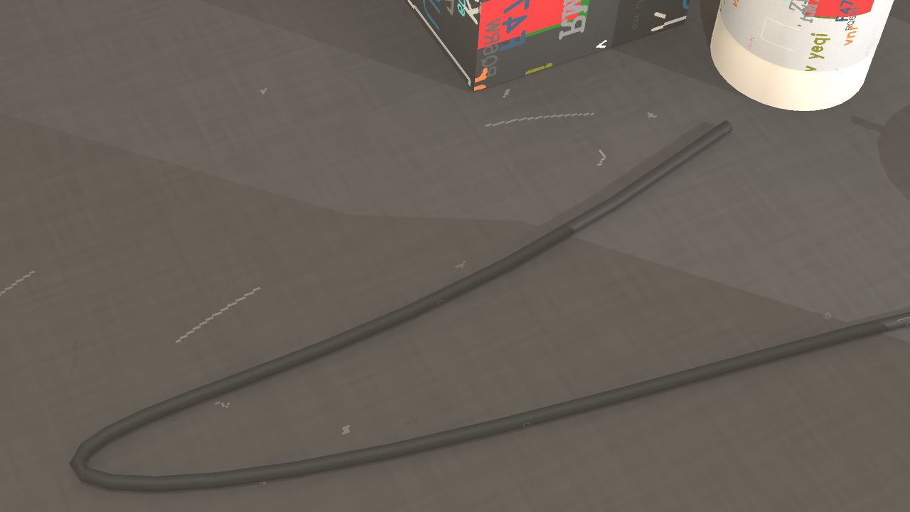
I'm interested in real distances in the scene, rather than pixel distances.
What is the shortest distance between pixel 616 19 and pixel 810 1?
58 millimetres

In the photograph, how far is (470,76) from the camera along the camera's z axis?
403 mm

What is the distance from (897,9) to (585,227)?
0.137 m

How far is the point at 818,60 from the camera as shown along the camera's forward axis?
1.290ft

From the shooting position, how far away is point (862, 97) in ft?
1.354

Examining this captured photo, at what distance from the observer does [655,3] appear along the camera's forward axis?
0.416 metres

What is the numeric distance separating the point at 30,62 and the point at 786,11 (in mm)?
207

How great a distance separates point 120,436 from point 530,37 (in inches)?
6.20

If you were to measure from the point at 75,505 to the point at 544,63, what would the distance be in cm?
18.0

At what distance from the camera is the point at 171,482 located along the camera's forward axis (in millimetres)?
317

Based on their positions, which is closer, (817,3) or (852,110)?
(817,3)

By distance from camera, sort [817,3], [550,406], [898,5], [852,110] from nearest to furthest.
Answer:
[550,406] < [817,3] < [852,110] < [898,5]

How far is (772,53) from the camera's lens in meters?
0.396

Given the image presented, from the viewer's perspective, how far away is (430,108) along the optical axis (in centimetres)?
40.1

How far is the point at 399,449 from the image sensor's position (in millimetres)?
325

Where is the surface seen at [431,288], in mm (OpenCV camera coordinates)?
(-6, 8, 360)

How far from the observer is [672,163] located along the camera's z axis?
0.387 m

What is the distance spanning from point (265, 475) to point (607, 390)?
0.083 meters

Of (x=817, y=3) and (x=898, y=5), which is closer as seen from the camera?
(x=817, y=3)

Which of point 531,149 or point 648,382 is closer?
point 648,382

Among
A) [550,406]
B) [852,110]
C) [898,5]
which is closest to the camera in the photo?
[550,406]

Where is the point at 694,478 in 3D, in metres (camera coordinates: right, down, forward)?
(0.054, 0.050, 0.328)

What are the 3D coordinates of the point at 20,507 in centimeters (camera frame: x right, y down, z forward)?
(-9.4, 5.5, 31.5)
